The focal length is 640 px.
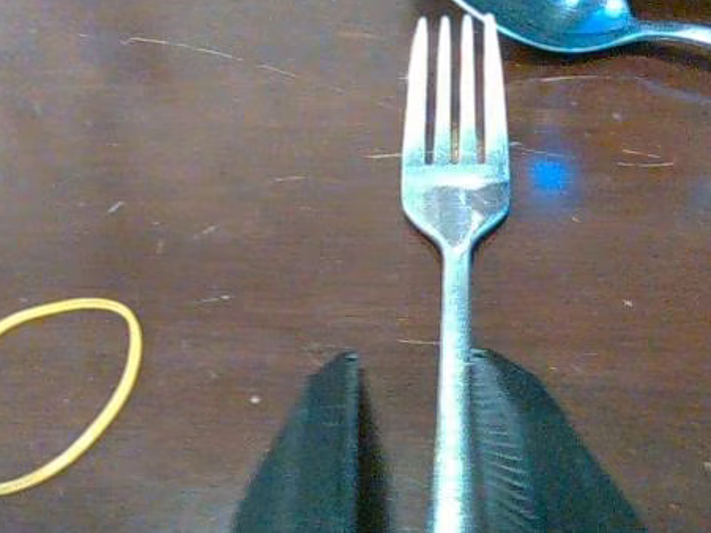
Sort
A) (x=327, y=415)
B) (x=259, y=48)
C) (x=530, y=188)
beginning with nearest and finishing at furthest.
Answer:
1. (x=327, y=415)
2. (x=530, y=188)
3. (x=259, y=48)

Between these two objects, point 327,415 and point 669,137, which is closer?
point 327,415

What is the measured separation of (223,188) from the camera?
15.0 centimetres

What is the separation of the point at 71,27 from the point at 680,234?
7.15 inches

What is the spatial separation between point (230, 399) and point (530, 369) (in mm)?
55

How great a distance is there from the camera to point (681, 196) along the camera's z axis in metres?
0.135

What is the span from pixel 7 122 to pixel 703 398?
0.178 m

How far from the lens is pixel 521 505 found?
0.253ft

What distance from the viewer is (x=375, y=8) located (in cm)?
18.5

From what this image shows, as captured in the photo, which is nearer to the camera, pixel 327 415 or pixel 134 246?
pixel 327 415

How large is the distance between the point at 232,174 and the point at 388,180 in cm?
3.7

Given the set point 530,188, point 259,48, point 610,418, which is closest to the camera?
point 610,418

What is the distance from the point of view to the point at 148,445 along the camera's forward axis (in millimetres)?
113

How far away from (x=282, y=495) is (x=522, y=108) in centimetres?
11.5

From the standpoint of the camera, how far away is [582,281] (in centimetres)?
12.5

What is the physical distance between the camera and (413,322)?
0.122 m

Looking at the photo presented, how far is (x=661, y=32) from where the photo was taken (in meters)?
0.158

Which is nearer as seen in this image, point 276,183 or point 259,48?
point 276,183

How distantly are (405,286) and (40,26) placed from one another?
0.155 m

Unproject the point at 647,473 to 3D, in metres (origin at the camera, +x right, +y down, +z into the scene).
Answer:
(0.047, 0.033, 0.103)

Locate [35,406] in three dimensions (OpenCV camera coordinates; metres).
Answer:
(-0.061, 0.026, 0.120)

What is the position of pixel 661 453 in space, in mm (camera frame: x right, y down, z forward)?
(50, 31, 104)

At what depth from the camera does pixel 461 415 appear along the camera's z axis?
0.096 metres
